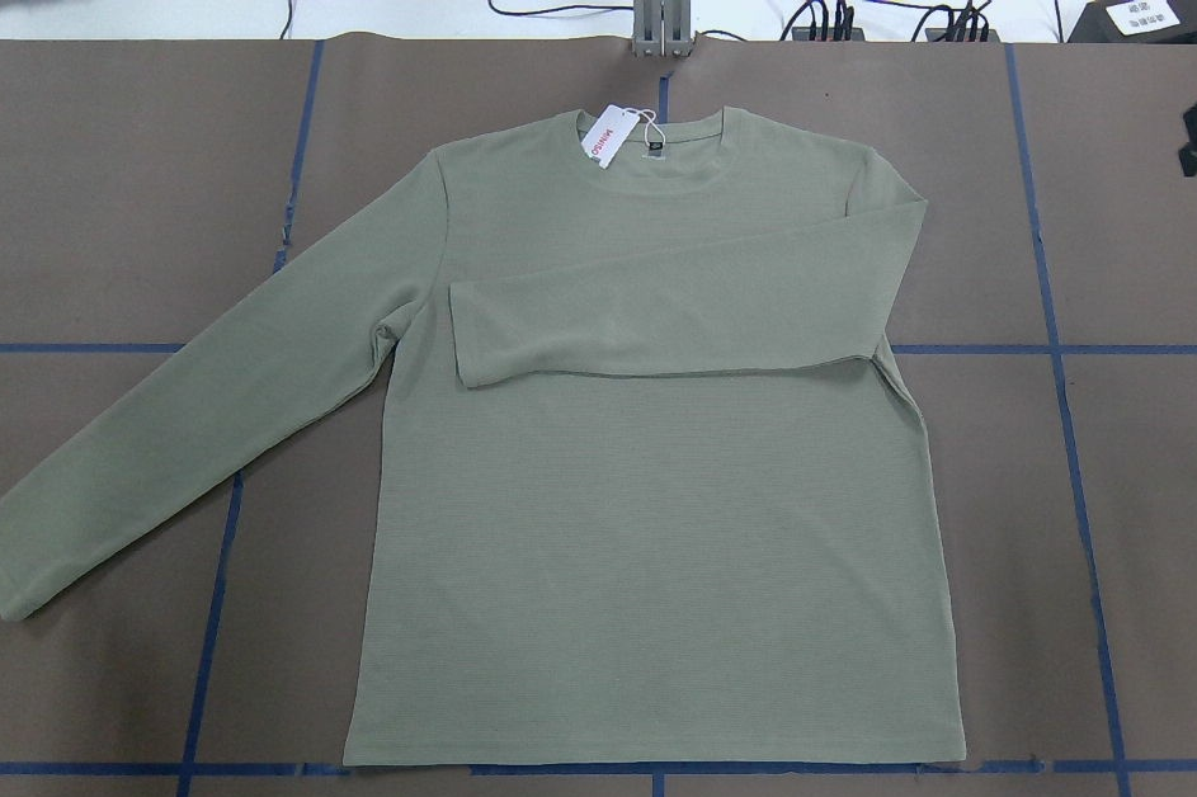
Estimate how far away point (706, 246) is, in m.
0.935
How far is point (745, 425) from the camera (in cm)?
86.9
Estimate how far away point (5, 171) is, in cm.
97.3
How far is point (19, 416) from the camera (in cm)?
86.2
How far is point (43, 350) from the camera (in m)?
0.891
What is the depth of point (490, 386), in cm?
87.8
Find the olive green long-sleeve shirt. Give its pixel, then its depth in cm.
(734, 366), 88.8 cm
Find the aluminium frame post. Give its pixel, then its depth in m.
(663, 28), 0.990 m
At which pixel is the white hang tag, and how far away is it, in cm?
(612, 130), 98.4 cm
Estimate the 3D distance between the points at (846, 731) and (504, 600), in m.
0.323
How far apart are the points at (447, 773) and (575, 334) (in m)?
0.424
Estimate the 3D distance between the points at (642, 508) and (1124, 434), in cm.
47.3
